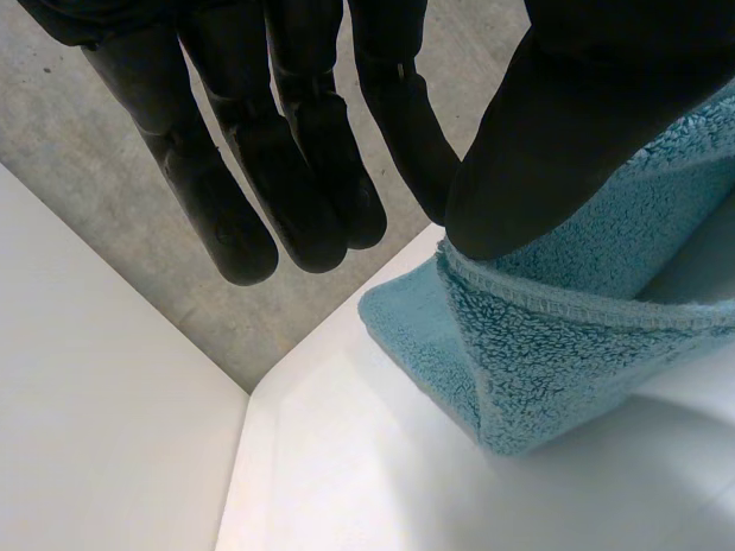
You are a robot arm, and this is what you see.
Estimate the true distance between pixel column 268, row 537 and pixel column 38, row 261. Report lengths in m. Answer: 0.375 metres
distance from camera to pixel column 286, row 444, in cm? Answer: 42.4 centimetres
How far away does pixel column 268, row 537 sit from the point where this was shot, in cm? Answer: 32.1 centimetres
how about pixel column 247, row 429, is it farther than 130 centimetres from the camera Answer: no
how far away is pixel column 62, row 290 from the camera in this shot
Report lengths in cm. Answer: 48.2 centimetres
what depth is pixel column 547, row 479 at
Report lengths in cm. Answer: 19.1 centimetres
